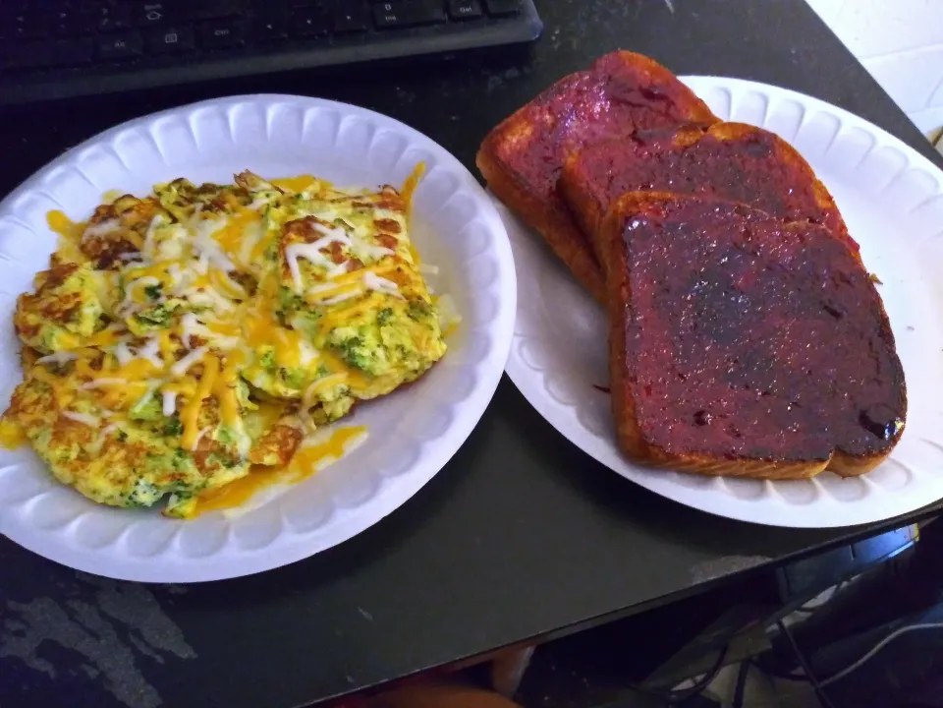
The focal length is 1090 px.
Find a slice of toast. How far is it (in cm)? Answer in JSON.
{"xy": [746, 342], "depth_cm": 42.5}
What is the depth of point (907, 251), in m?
0.477
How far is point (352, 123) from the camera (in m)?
0.467
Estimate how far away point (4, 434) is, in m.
0.391
